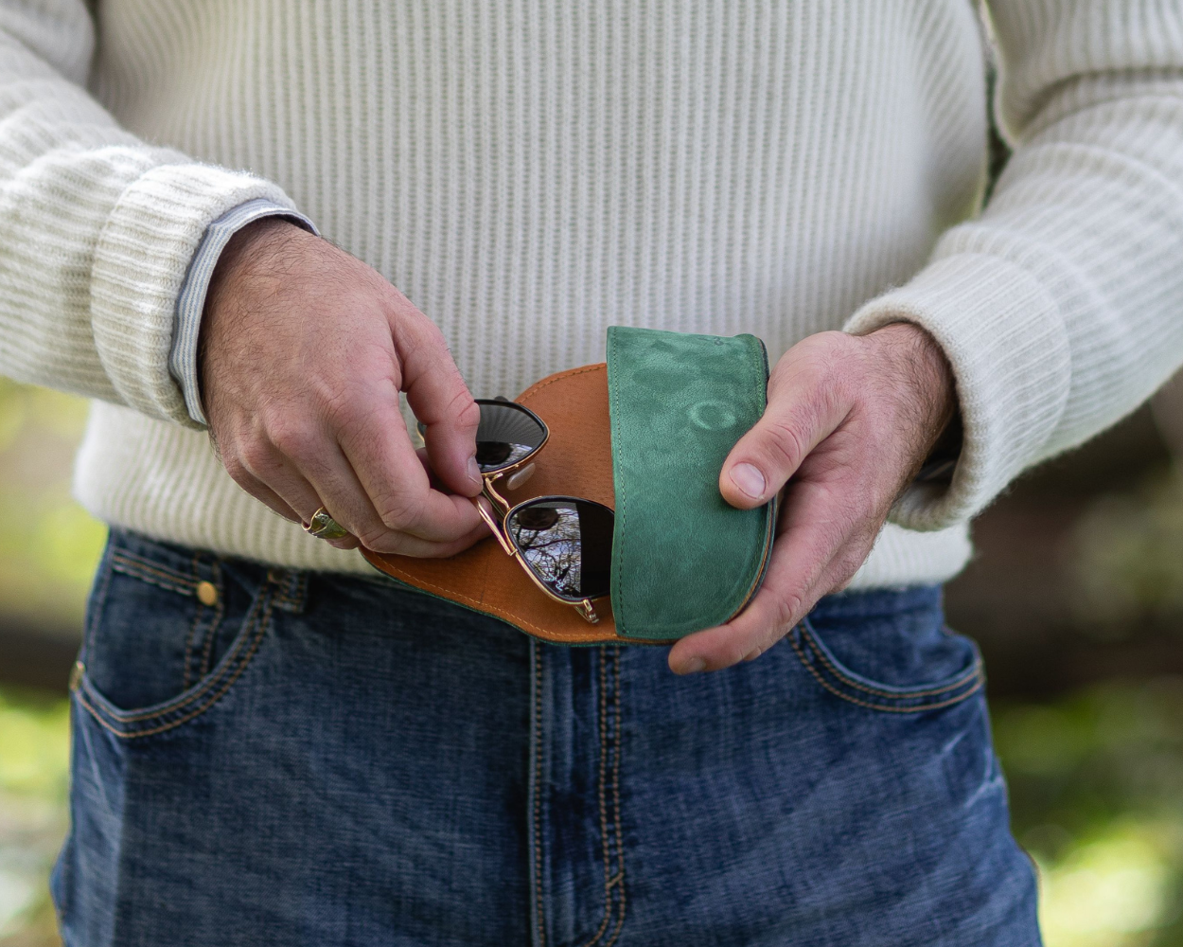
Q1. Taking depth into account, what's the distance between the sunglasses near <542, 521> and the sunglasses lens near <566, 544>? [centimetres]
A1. 1.4 cm.

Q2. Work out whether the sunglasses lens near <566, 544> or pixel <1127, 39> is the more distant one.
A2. Pixel <1127, 39>.

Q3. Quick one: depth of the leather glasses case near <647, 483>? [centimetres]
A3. 49.3 cm.

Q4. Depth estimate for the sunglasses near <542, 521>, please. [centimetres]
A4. 52.0 cm.

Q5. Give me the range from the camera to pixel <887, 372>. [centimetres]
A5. 54.2 cm.

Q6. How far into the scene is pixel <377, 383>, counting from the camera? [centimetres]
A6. 48.2 cm.

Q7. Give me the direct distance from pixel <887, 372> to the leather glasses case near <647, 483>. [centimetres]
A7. 12.3 cm.

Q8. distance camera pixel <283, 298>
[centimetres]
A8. 50.1 cm.

